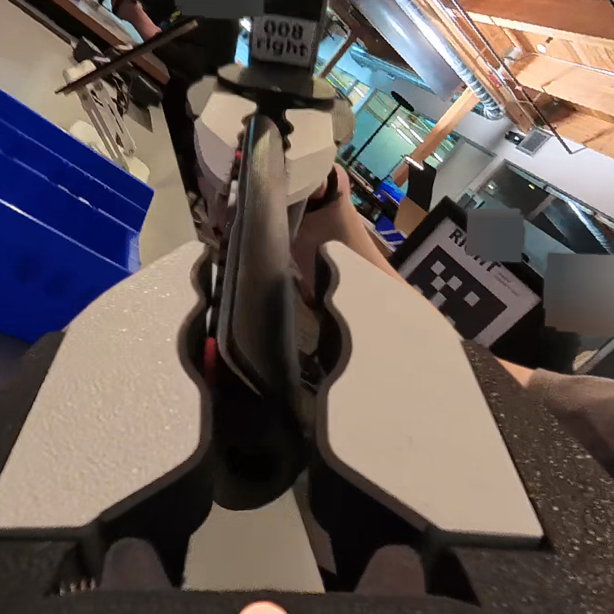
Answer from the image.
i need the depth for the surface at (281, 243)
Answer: About 13.3 cm from the camera.
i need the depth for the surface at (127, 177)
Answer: About 52.2 cm from the camera.
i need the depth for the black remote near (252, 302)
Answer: About 11.3 cm from the camera.
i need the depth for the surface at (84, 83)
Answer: About 70.0 cm from the camera.
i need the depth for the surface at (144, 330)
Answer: About 9.3 cm from the camera.
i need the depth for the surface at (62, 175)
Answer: About 49.7 cm from the camera.
